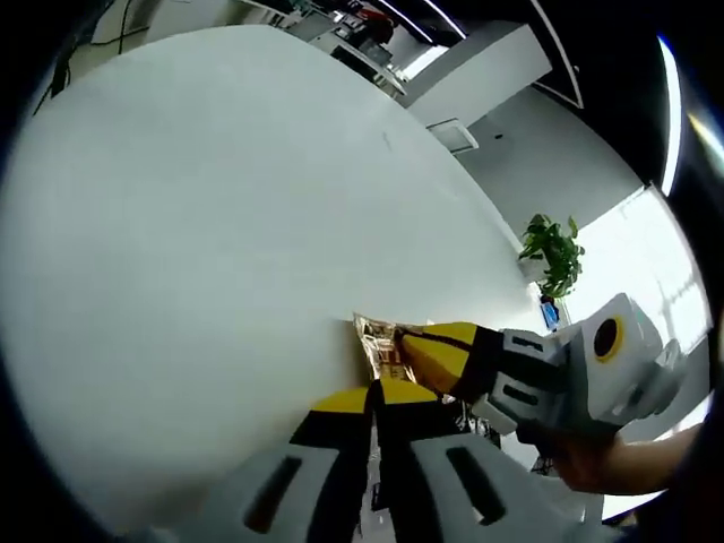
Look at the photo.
estimated depth of the spot at (325, 89): 336 millimetres
estimated depth of the spot at (369, 257): 195 millimetres
estimated depth of the spot at (180, 358): 75 millimetres
estimated depth of the spot at (204, 307): 94 millimetres
